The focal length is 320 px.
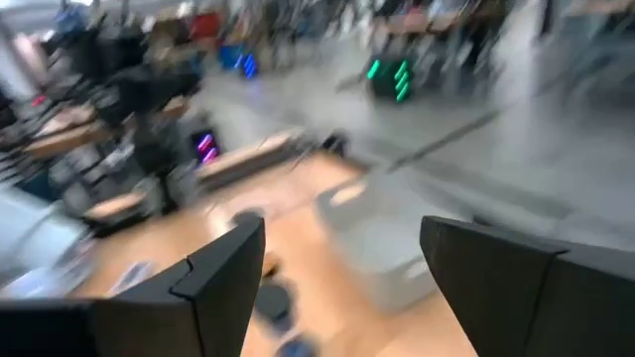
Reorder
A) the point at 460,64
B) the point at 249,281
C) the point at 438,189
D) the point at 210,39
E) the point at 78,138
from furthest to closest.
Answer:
the point at 210,39 > the point at 460,64 > the point at 438,189 > the point at 78,138 > the point at 249,281

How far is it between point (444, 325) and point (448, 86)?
3.76 m

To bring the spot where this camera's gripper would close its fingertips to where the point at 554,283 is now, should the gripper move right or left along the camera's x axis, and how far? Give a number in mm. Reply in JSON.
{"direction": "right", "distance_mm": 32}

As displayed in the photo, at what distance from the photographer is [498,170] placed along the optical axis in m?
2.13

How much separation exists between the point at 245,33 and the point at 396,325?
519.8 centimetres

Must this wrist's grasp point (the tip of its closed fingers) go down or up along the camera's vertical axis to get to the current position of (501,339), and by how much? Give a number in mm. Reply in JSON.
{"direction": "down", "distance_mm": 17}

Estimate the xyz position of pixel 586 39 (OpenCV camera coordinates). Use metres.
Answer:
(2.349, -1.213, 2.792)

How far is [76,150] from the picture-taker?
1602mm

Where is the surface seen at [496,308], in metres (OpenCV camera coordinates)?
(0.039, 0.029, 0.071)

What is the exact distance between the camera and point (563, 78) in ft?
10.76

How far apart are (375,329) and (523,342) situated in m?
0.34

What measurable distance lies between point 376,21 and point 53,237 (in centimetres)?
360.4

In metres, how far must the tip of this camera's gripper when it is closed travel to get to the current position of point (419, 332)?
0.31

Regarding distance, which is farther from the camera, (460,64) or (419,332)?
(460,64)

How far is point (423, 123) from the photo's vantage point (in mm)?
2960

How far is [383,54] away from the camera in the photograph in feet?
11.42

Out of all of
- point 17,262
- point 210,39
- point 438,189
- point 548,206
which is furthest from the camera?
point 210,39

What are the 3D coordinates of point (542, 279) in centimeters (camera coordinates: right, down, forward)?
(4.2, 1.9, 5.9)

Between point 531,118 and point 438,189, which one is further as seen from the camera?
point 531,118

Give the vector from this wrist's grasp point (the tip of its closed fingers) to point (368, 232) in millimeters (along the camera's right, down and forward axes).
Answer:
(72, 69, 415)

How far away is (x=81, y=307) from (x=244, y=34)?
5.41 metres

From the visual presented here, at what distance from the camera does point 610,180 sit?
1.81 metres

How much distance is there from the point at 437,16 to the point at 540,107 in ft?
4.05

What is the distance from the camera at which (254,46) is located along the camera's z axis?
4.96 m

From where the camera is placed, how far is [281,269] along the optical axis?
0.49 m

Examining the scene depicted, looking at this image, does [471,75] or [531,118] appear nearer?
[531,118]

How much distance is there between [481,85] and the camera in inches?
137.68
